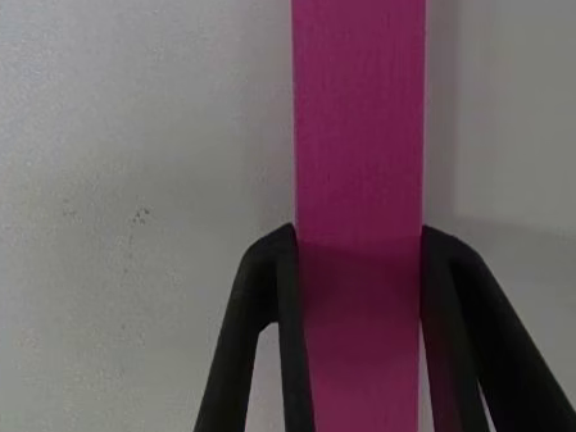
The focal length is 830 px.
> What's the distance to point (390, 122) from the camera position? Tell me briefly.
The distance between the lens and point (390, 122) is 4.3 inches.
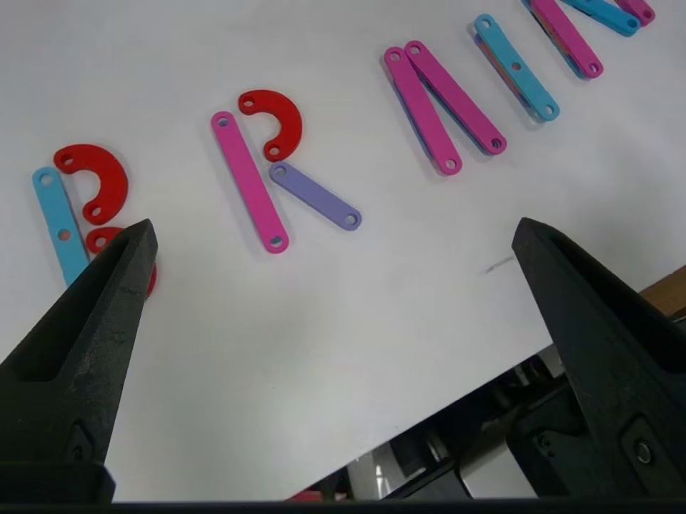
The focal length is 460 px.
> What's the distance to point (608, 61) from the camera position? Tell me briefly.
The distance between the lens and point (608, 61) is 18.1 inches.
